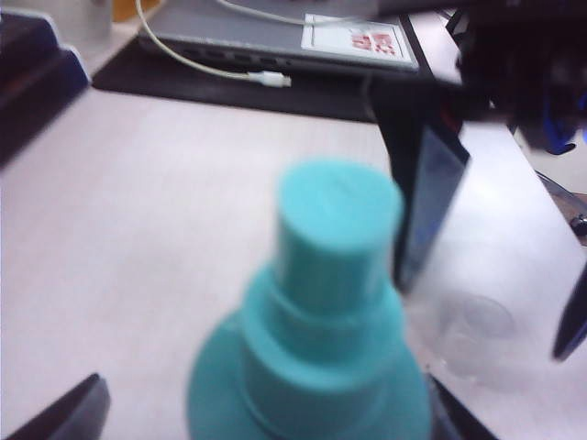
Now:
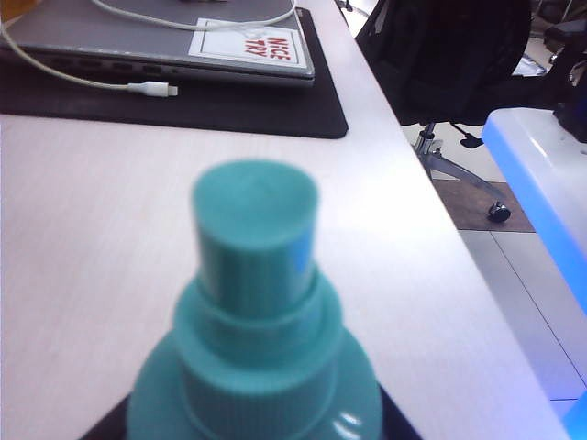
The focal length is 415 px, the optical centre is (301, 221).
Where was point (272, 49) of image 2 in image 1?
[377, 44]
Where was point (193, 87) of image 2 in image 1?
[305, 78]
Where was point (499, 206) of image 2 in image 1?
[581, 219]
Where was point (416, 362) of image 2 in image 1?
[526, 335]
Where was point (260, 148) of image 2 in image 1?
[365, 135]
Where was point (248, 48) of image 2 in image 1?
[354, 42]
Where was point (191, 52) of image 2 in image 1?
[303, 45]
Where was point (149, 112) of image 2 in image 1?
[266, 99]
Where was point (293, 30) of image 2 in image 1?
[394, 26]
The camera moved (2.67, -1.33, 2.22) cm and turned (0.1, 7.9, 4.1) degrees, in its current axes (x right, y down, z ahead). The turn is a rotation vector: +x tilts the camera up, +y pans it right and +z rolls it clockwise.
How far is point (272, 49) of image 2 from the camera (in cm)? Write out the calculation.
Match in image 1: (377, 44)
Lens distortion: small
Corrected for the turn = (377, 44) rotated by (-0.1, -7.9, -4.1) degrees = (306, 44)
Parallax in x = 306 - 272 = 34 px
Pixels from centre = 306 - 301 = 5 px
Depth = (focal length * move right - pixels from centre * move ahead) / parallax = (415 * 2.67 - 5 * 2.22) / 34 = (1108.05 - 11.1) / 34 = 1096.95 / 34 = 32.3 cm
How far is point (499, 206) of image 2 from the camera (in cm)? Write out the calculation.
Match in image 1: (581, 219)
Lens distortion: small
Corrected for the turn = (581, 219) rotated by (-0.1, -7.9, -4.1) degrees = (504, 203)
Parallax in x = 504 - 499 = 5 px, too small to triangulate
Depth ≈ 124.2 cm
